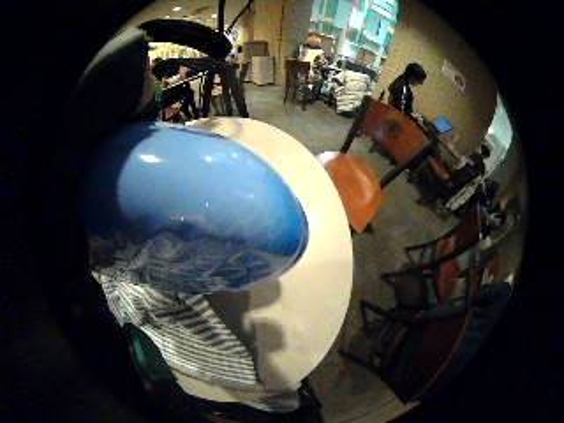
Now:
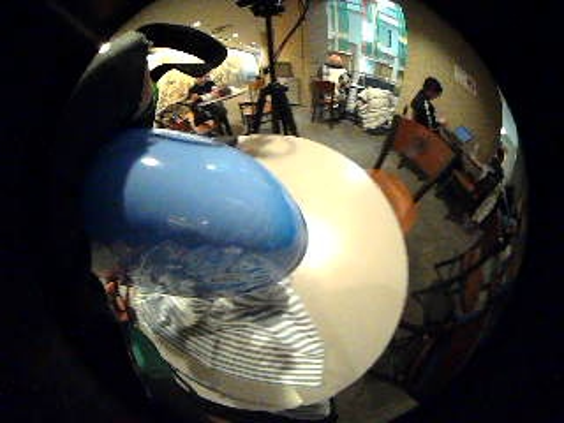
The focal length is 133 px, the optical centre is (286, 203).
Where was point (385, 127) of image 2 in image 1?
[358, 110]
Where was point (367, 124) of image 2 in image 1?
[341, 106]
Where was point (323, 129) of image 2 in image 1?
[295, 110]
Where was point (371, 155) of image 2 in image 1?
[341, 138]
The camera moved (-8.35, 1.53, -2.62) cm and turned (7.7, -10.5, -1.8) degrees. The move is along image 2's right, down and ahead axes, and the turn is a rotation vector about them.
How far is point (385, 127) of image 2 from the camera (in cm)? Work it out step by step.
Same point in image 1: (358, 110)
Lens distortion: too large to triangulate
Depth by eye ≈ 195.8 cm
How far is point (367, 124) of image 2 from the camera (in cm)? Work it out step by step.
Same point in image 1: (341, 106)
Lens distortion: too large to triangulate
Depth by eye ≈ 201.3 cm
